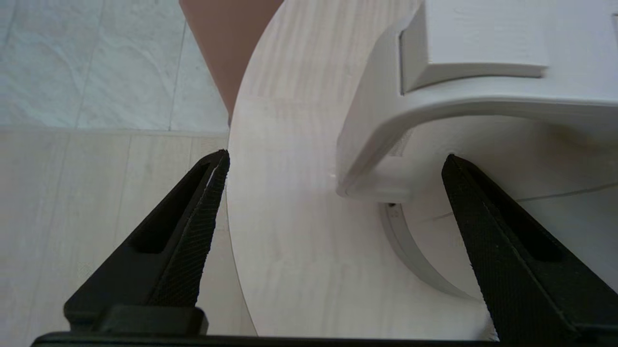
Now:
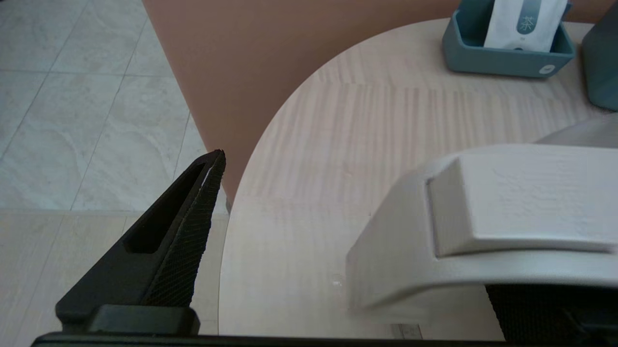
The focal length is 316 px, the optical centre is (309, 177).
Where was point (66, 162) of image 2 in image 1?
[63, 79]
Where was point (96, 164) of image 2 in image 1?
[94, 81]
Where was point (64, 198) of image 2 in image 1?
[68, 116]
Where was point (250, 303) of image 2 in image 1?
[254, 191]
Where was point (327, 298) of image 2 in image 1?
[324, 188]
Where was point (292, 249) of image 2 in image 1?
[292, 145]
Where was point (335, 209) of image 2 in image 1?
[334, 109]
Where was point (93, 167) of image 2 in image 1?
[92, 85]
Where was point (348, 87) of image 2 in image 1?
out of view
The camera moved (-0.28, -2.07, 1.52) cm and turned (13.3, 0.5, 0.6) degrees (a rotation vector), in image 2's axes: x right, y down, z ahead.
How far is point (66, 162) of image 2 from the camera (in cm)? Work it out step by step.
Match in image 1: (63, 79)
Lens distortion: small
With the camera's turn undone = (63, 79) rotated by (-13.3, -0.5, -0.6) degrees = (68, 157)
Parallax in y = 157 - 162 = -5 px, too small to triangulate
Depth by eye ~ 110.9 cm
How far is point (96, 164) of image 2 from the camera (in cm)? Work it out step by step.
Match in image 1: (94, 81)
Lens distortion: small
With the camera's turn undone = (94, 81) rotated by (-13.3, -0.5, -0.6) degrees = (98, 159)
Parallax in y = 159 - 164 = -5 px, too small to triangulate
Depth by eye ~ 111.3 cm
